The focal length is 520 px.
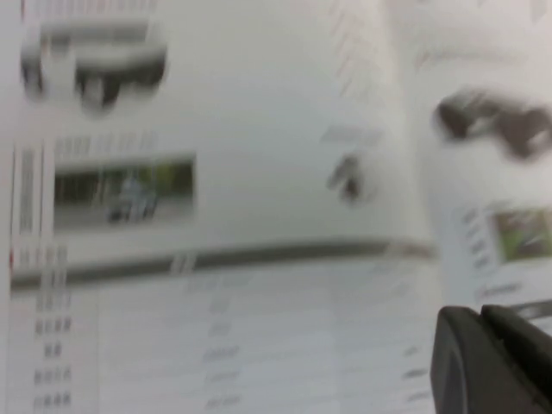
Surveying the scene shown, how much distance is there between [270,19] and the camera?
0.816ft

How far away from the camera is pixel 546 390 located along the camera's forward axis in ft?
0.278

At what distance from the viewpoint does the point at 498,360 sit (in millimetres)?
87

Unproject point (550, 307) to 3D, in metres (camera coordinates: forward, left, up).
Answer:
(0.236, -0.125, -0.042)

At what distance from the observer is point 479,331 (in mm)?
97

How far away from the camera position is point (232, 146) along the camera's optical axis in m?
0.219

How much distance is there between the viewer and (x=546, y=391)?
8.5cm

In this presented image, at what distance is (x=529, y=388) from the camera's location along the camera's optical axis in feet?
0.264

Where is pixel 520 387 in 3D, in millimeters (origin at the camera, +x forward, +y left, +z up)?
(80, -38, -26)

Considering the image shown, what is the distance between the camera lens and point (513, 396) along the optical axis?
78 mm

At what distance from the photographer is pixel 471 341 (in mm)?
94
